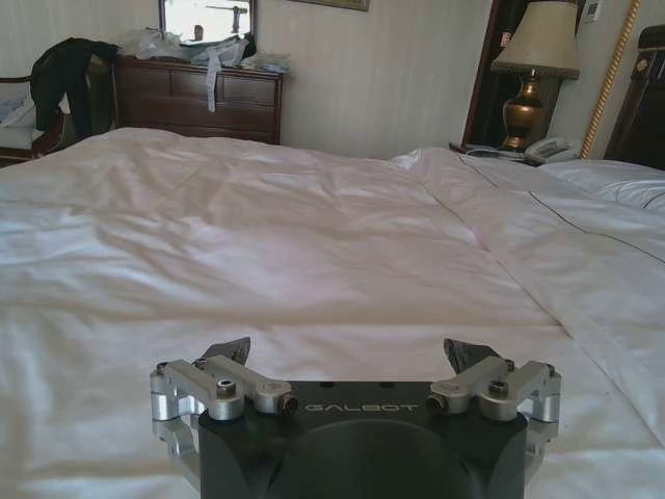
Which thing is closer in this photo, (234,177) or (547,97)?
(234,177)

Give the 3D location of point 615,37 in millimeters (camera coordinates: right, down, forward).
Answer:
(1354, -1008, 1901)

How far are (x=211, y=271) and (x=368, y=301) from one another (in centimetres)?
22.4

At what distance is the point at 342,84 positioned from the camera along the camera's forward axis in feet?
10.972

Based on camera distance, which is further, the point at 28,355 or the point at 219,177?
the point at 219,177

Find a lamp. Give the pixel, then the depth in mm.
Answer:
[535,62], 2011 mm

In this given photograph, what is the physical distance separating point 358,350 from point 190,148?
3.788 ft

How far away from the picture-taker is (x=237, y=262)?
605 millimetres

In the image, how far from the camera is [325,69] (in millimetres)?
3289

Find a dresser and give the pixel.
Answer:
[198, 99]

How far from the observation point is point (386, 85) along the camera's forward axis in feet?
11.046

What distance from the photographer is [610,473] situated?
32.4 cm

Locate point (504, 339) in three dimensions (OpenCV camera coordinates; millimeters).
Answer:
(207, 103, 476)

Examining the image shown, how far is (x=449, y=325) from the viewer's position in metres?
0.490

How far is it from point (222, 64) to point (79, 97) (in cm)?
92.7

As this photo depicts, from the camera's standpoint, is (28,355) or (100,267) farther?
(100,267)

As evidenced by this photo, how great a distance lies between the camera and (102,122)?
2.811 metres

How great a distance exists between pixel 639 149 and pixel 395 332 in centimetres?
179.0

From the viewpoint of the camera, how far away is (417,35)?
3.236 m
